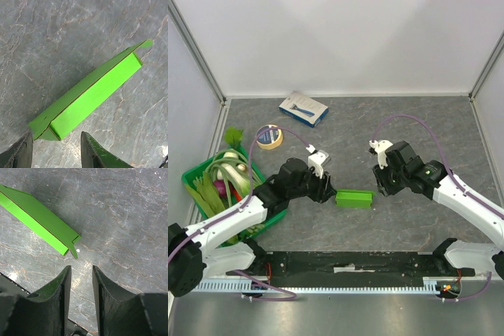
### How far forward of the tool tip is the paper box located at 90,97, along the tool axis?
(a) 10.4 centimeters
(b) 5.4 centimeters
b

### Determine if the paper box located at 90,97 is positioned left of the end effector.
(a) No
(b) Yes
a

